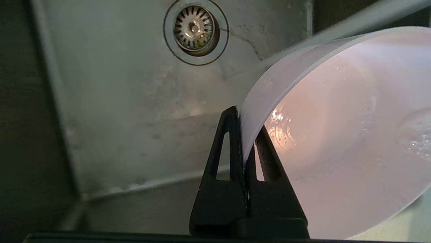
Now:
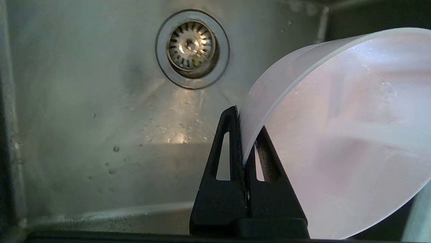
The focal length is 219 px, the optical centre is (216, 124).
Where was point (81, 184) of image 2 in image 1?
[123, 160]
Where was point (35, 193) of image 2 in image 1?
[89, 171]
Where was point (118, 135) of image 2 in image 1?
[146, 115]
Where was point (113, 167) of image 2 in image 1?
[146, 143]
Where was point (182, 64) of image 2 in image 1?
[189, 45]
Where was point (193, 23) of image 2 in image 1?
[192, 7]
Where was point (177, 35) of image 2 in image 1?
[180, 20]
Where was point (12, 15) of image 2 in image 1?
[53, 28]
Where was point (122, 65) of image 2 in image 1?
[139, 54]
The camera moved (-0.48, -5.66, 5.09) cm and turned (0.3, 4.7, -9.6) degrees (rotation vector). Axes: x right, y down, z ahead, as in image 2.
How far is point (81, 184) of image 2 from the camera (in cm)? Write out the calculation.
Match in image 1: (123, 160)
Lens distortion: small
Corrected for the turn = (123, 160) rotated by (-0.3, -4.7, 9.6) degrees = (96, 144)
Shift in y = 144 − 184 = -40 px
Pixels from centre = 144 − 124 = 20 px
Depth = (focal length × move down − pixels from centre × move ahead) ÷ shift = (219 × (-5.66) − 20 × 5.09) ÷ (-40) = (-1239.54 − 101.8) ÷ (-40) = -1341.34 ÷ (-40) = 33.5 cm
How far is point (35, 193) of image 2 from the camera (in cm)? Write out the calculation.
Match in image 1: (89, 171)
Lens distortion: small
Corrected for the turn = (89, 171) rotated by (-0.3, -4.7, 9.6) degrees = (57, 150)
Shift in y = 150 − 193 = -43 px
Pixels from centre = 150 − 124 = 26 px
Depth = (focal length × move down − pixels from centre × move ahead) ÷ shift = (219 × (-5.66) − 26 × 5.09) ÷ (-43) = (-1239.54 − 132.34) ÷ (-43) = -1371.88 ÷ (-43) = 31.9 cm
